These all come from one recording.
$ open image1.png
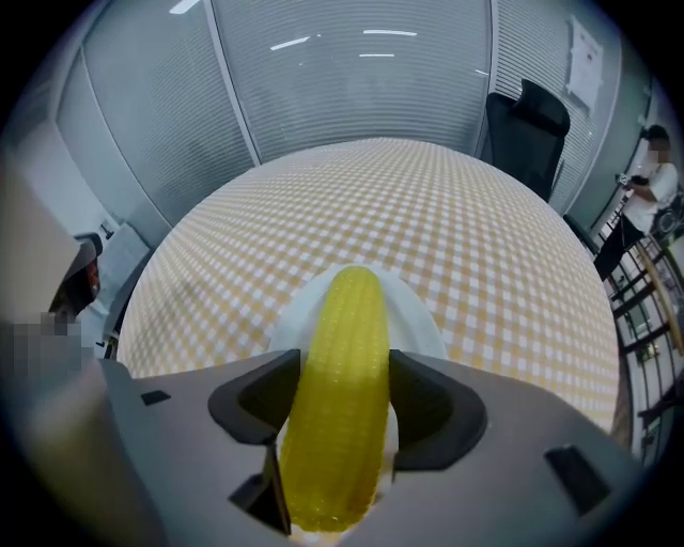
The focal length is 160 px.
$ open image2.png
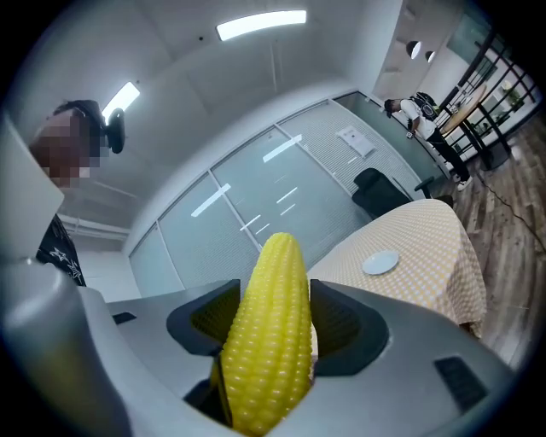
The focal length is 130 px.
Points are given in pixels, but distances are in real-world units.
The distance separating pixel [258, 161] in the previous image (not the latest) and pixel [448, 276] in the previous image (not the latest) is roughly 0.92 m.
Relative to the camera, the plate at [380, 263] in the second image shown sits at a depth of 0.37 m.
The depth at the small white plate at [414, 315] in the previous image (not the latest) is 0.11 m.
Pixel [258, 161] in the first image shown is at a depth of 0.65 m.
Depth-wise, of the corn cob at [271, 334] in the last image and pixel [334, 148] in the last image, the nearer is the corn cob at [271, 334] in the last image.
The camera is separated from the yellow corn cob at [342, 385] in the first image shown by 0.08 m.
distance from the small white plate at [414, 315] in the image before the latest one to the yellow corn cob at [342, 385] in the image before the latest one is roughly 0.07 m
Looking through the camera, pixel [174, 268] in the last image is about 1.33 m away.
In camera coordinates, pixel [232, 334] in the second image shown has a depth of 0.07 m.
